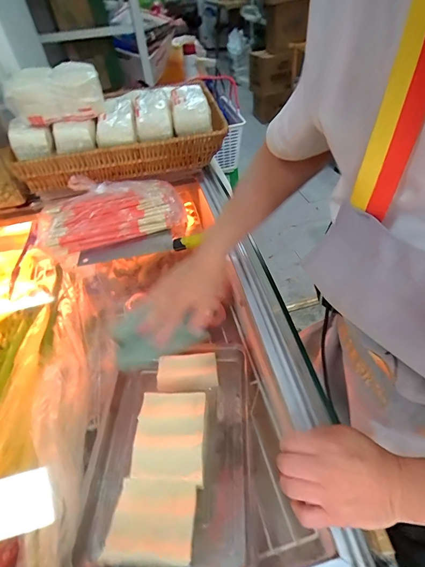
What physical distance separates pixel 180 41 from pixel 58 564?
1.74 meters

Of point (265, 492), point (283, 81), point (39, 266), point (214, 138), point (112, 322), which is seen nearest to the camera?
point (265, 492)

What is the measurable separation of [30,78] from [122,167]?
0.19 metres

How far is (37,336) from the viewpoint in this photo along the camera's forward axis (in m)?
0.67

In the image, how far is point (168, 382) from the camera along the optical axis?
0.64m

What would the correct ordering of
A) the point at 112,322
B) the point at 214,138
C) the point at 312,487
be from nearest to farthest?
the point at 312,487
the point at 214,138
the point at 112,322

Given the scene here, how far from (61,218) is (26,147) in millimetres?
141

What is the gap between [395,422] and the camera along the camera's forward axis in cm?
36.0

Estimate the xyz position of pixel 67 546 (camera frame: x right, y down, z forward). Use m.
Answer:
(-0.212, 0.385, 0.467)

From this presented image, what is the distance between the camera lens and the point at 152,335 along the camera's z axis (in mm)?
443

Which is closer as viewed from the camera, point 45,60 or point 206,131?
point 206,131

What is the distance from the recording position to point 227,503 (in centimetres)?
52.6

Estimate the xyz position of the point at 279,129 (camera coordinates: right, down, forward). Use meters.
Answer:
(0.073, -0.168, 0.347)

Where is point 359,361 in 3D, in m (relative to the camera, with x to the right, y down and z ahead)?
(0.178, 0.095, 0.387)

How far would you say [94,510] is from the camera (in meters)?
0.54

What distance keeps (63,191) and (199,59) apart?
101.8 cm

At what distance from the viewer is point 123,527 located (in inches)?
18.26

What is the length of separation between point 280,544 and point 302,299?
1.07 meters

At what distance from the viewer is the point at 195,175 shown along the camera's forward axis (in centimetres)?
74.2

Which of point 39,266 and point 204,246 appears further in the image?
point 39,266

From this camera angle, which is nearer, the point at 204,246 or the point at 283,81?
the point at 204,246

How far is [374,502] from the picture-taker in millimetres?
278
